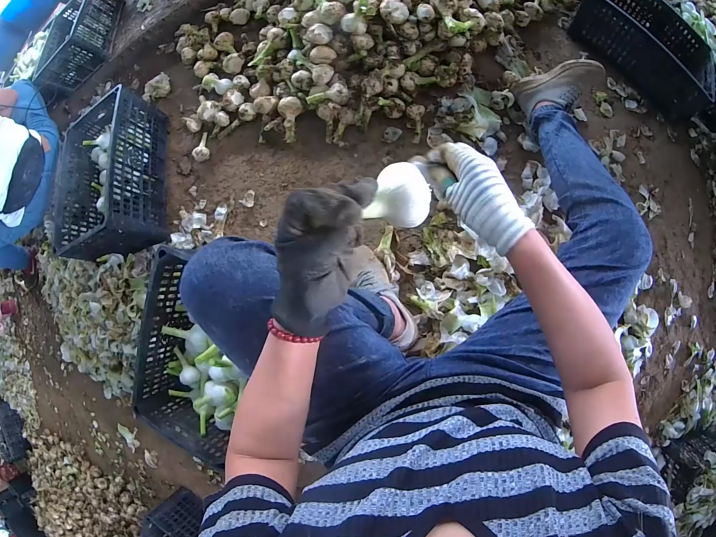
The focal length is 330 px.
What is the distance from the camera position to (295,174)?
2.563 ft

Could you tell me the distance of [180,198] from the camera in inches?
33.14

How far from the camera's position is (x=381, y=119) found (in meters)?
0.738

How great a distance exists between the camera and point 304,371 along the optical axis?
1.122ft

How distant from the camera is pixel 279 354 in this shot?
0.323 metres

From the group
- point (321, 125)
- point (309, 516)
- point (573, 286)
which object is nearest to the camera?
point (309, 516)

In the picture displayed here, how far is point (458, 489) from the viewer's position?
0.196m

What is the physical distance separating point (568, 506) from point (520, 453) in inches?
2.68

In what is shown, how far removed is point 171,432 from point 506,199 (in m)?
0.817

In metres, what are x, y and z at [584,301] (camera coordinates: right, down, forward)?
(0.239, 0.031, 0.279)

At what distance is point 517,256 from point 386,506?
26.2 centimetres

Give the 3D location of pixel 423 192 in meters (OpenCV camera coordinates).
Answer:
(0.064, -0.074, 0.308)

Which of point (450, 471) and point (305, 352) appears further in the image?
point (305, 352)

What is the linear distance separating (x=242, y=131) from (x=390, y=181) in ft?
2.244

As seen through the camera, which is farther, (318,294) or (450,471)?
(318,294)

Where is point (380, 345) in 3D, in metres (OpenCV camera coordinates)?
(0.034, 0.109, 0.459)

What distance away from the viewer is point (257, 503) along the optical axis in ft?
0.785

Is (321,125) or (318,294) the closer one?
(318,294)

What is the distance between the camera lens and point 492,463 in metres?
0.211

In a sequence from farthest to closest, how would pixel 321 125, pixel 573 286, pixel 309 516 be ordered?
pixel 321 125 > pixel 573 286 > pixel 309 516

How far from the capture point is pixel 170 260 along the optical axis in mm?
614

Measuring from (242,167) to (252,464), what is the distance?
0.739 metres

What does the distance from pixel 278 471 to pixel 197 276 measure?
0.258 metres
